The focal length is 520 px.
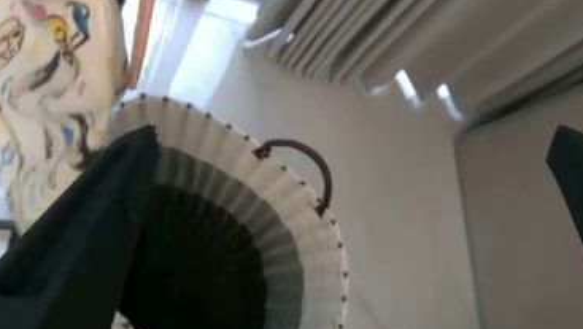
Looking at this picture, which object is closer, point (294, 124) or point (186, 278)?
point (186, 278)

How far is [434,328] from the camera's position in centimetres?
138.1

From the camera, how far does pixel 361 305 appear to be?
4.293 feet

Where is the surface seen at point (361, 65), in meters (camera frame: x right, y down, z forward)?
(0.194, -0.272, 1.409)

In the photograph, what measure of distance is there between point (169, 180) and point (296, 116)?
0.490m

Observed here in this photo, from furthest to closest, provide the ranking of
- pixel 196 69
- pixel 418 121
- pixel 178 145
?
pixel 418 121
pixel 196 69
pixel 178 145

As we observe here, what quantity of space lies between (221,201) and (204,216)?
0.250ft

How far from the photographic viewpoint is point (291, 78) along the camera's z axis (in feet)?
4.686

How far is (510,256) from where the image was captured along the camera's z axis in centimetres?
138.9

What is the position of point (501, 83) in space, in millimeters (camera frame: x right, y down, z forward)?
(607, -235, 1459)

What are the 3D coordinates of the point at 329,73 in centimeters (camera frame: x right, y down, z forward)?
(11.1, -26.0, 146.7)

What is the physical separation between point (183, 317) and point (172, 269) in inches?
4.01

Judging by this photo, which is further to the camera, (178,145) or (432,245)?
(432,245)

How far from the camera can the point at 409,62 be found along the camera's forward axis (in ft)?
4.627

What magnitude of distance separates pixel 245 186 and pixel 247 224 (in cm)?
14.1

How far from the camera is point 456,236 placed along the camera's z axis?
1.506 m

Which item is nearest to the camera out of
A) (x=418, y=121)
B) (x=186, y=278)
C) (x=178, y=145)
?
(x=178, y=145)

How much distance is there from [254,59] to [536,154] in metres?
0.803

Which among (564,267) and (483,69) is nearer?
(564,267)

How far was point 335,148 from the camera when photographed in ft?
4.668

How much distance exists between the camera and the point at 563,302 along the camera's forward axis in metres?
1.245

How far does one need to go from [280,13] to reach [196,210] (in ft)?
1.816

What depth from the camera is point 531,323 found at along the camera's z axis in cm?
130.9
